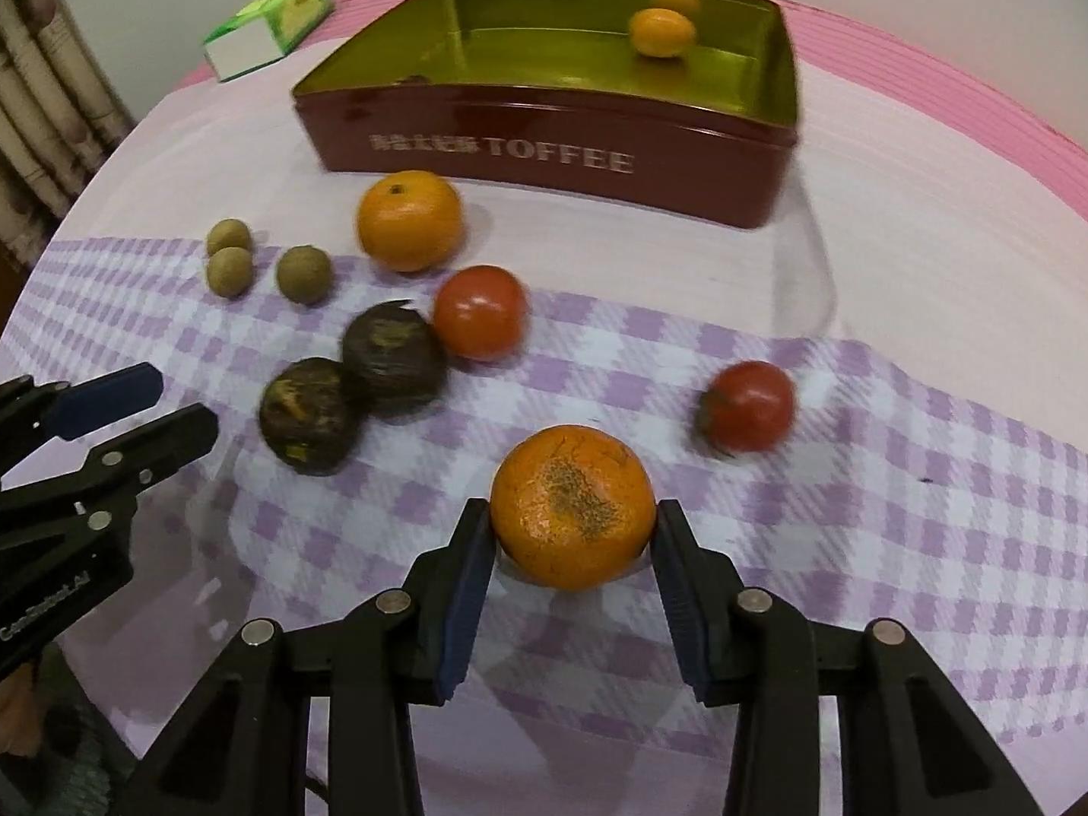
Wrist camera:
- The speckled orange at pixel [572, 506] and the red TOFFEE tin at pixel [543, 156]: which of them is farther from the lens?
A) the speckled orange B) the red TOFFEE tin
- B)
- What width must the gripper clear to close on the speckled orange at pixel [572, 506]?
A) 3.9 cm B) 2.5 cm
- A)
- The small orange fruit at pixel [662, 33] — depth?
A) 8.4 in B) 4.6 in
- A)
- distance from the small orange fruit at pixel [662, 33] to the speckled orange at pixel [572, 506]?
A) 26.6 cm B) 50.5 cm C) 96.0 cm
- A)
